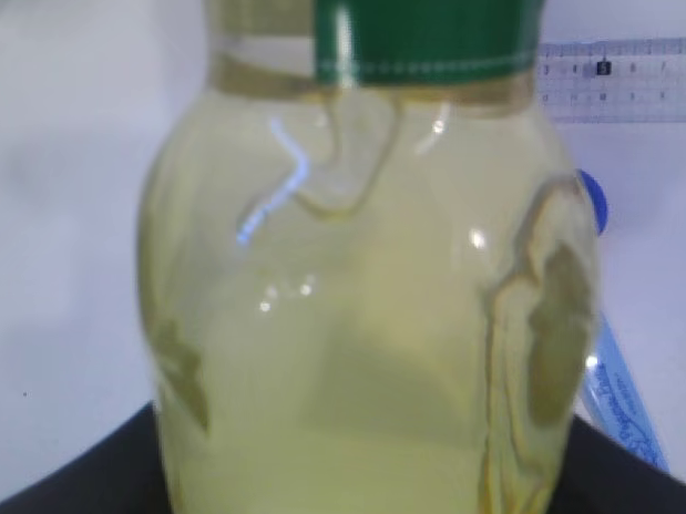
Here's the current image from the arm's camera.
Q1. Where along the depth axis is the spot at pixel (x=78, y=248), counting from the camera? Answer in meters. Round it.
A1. 0.23 m

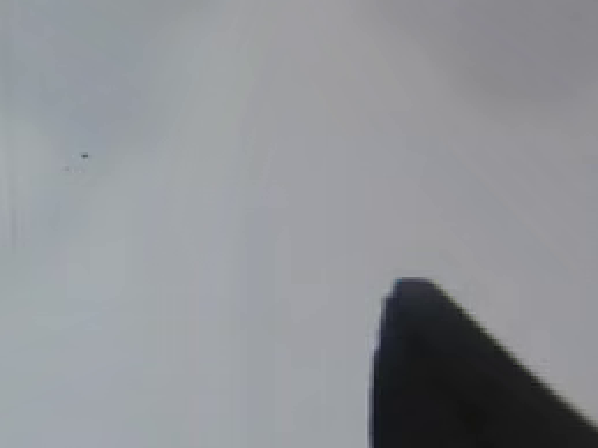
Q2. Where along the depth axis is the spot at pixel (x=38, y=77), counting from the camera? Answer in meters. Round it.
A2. 0.24 m

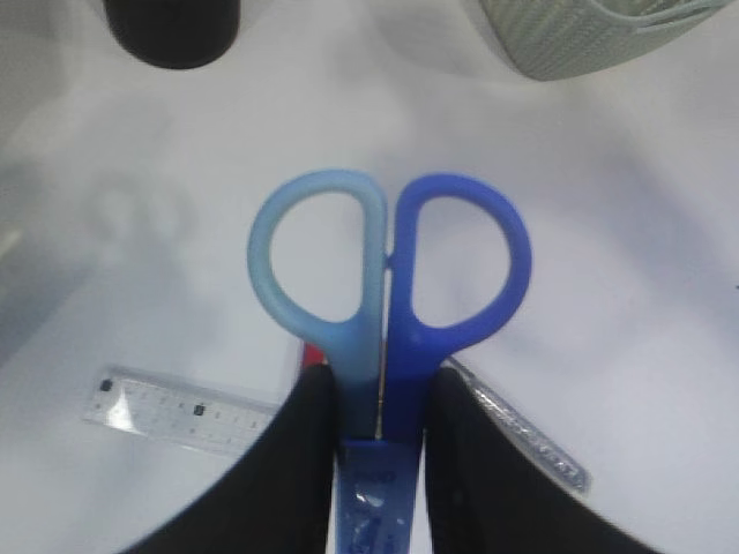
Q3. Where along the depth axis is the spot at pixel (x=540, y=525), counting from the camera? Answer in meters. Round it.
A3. 0.07 m

